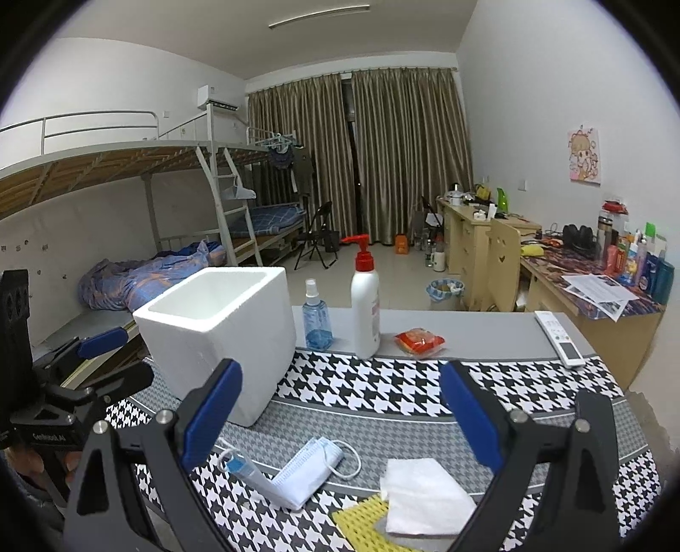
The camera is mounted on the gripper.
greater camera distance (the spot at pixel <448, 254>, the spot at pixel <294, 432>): The spot at pixel <448, 254>
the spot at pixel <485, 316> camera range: 49.5 centimeters
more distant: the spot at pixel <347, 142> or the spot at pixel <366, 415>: The spot at pixel <347, 142>
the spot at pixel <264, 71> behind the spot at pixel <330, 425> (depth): 270.1 centimeters
